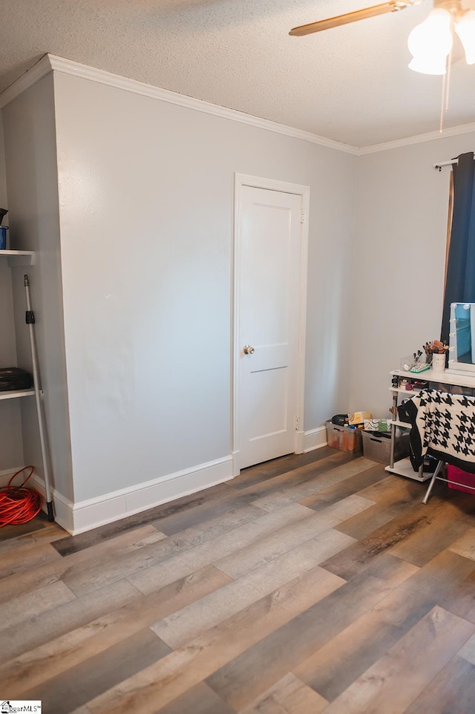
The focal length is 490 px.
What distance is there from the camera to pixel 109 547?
271 cm

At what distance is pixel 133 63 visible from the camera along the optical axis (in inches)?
101

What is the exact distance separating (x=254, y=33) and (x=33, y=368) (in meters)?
2.18

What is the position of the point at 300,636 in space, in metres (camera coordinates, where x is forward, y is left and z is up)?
(2.05, -0.26, -1.17)

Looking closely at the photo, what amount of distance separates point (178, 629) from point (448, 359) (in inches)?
105

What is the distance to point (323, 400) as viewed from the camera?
4355mm

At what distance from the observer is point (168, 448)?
3246mm

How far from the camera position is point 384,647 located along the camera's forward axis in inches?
78.6

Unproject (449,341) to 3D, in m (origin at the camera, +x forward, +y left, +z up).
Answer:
(3.69, -1.60, 0.11)

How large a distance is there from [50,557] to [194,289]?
5.86 feet

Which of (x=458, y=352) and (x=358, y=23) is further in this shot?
(x=458, y=352)

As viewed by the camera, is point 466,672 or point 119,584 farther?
point 119,584

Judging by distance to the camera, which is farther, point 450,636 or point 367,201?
point 367,201

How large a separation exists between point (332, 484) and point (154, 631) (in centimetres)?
185

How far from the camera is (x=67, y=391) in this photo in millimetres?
2760

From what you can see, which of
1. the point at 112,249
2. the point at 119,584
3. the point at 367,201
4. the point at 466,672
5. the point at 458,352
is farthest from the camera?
the point at 367,201

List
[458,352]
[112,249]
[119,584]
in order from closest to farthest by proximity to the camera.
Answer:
1. [119,584]
2. [112,249]
3. [458,352]

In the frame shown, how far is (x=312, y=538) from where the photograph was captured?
2.82 metres

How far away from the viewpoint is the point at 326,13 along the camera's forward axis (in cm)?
207

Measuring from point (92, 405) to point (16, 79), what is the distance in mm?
1895

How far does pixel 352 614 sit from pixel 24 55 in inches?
123

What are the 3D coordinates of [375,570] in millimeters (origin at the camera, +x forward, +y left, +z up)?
(2514, -707, -1095)

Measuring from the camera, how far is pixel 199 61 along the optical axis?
251 cm
